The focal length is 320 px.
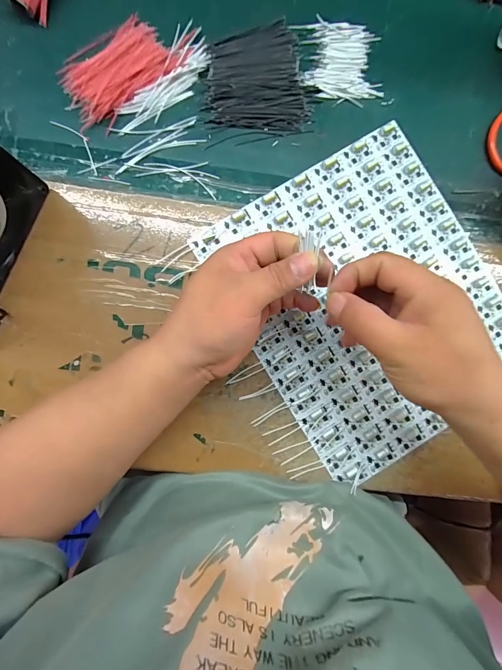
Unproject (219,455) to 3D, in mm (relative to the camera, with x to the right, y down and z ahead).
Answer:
(-31, 118, 317)

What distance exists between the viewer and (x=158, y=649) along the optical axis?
6.81 inches

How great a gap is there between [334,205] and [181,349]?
0.217 metres

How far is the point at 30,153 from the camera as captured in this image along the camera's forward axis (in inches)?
12.16

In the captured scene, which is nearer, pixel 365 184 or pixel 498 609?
pixel 365 184

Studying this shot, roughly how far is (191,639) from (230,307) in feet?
0.626

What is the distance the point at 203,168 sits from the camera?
32.0 centimetres

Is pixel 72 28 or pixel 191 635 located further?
pixel 72 28

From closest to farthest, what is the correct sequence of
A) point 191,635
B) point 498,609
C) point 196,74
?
point 191,635, point 196,74, point 498,609

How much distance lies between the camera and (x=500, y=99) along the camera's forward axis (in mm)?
335

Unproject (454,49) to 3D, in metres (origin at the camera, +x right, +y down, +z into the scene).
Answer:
(0.212, -0.296, 0.338)

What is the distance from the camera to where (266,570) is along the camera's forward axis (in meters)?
0.239

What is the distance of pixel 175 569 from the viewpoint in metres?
0.214

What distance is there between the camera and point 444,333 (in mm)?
188

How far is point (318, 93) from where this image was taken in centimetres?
32.4

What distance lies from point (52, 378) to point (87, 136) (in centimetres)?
23.2

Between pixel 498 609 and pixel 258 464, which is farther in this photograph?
pixel 498 609

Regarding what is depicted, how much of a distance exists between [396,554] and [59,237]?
428 millimetres

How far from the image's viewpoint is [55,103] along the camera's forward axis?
311 millimetres

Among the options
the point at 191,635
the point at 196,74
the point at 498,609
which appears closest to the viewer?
the point at 191,635

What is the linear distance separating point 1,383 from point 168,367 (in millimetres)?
195

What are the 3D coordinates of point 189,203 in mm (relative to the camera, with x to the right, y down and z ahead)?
(-60, -128, 317)

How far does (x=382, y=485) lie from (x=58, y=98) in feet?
1.615
